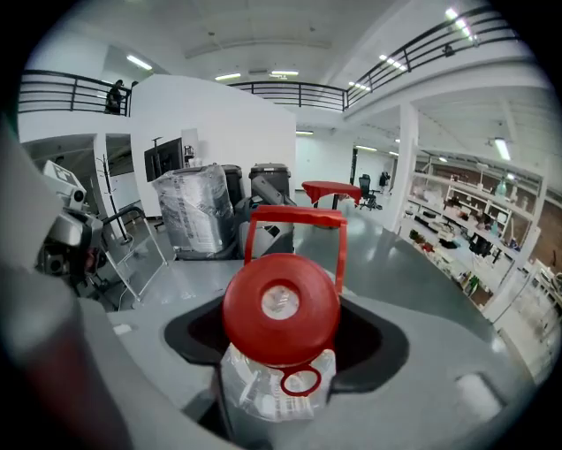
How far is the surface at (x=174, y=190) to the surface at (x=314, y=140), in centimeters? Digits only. 520.6
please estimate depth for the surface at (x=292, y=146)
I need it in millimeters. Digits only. 2351
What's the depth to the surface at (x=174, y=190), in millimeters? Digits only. 1030
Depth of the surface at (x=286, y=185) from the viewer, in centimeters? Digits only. 188.2
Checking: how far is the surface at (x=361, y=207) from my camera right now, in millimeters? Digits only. 4395
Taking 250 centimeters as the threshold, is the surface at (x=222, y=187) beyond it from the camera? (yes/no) no
